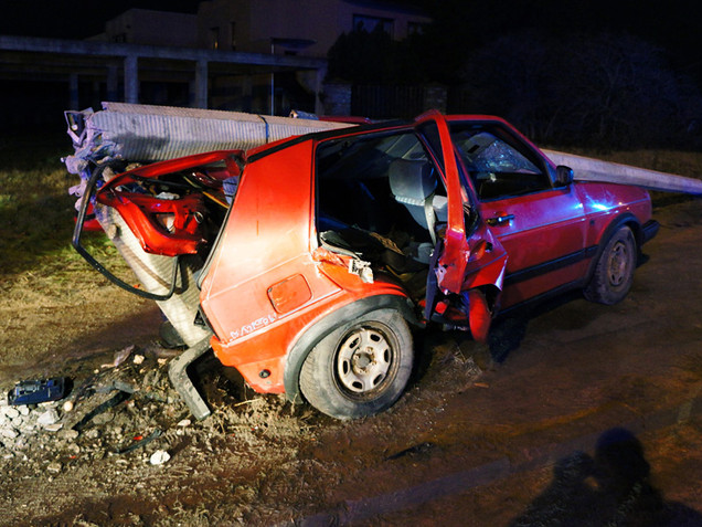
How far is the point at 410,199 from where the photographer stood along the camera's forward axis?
184 inches

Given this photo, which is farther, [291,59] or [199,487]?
[291,59]

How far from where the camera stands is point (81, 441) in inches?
152

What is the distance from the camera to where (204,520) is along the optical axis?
314 centimetres

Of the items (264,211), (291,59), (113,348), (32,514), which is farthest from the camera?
(291,59)

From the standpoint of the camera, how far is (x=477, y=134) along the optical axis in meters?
5.32

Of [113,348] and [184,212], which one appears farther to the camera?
[113,348]

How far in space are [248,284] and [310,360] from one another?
1.87ft

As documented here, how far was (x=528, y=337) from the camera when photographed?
17.2ft

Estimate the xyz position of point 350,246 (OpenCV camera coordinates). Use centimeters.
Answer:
(0, -10, 404)

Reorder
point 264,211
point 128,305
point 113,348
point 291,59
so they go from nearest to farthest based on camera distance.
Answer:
point 264,211, point 113,348, point 128,305, point 291,59

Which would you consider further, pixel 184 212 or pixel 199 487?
pixel 184 212

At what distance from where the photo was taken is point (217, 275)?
3.77 m

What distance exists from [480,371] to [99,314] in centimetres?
347

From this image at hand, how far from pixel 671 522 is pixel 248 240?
101 inches

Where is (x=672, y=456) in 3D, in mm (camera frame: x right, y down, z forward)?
(1740, 1044, 3571)

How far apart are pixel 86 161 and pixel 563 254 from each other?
350 cm

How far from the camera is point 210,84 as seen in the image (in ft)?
102

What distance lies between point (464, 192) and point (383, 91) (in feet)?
68.8

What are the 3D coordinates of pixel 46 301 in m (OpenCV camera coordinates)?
(-2.93, 0.36, 6.29)

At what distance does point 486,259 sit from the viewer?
167 inches

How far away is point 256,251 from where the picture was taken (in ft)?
12.3

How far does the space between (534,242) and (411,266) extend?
92 cm
